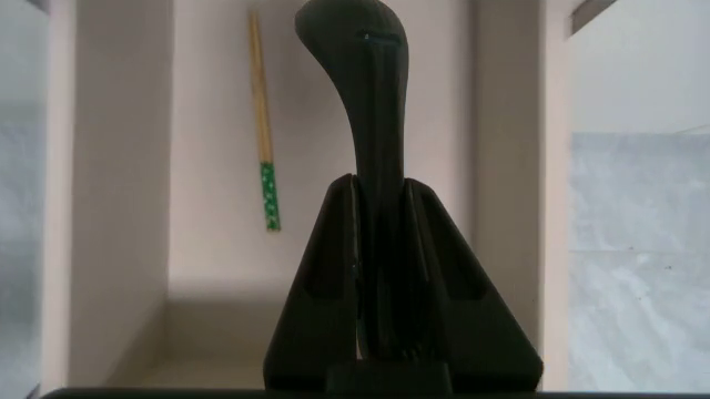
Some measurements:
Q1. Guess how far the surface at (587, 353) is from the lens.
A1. The camera is 29.0 in from the surface at (587, 353).

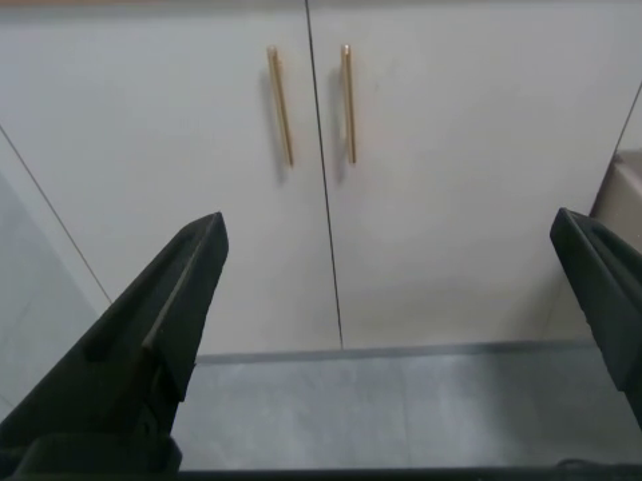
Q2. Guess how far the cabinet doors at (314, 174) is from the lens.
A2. The camera is 24.0 in from the cabinet doors at (314, 174).

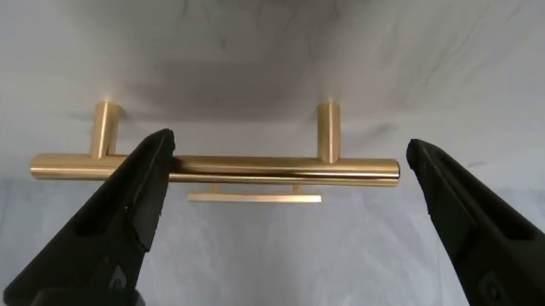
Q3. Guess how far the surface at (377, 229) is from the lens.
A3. The camera is 21.1 in from the surface at (377, 229).

